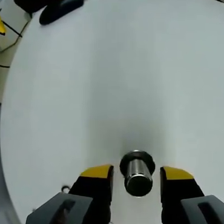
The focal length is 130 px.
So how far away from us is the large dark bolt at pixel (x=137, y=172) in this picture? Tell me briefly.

It's roughly 8 centimeters from the lens.

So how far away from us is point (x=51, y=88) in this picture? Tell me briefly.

It's roughly 17 centimeters from the lens.

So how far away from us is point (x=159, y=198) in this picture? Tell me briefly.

It's roughly 12 centimeters from the lens.

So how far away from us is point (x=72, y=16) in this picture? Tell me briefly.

It's roughly 20 centimeters from the lens.

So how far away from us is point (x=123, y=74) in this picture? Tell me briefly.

It's roughly 15 centimeters from the lens.

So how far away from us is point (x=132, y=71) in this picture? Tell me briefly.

It's roughly 15 centimeters from the lens.

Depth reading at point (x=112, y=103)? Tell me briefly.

Estimated at 15 centimeters.

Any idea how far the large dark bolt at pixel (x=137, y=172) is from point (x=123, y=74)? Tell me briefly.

They're about 11 centimeters apart.

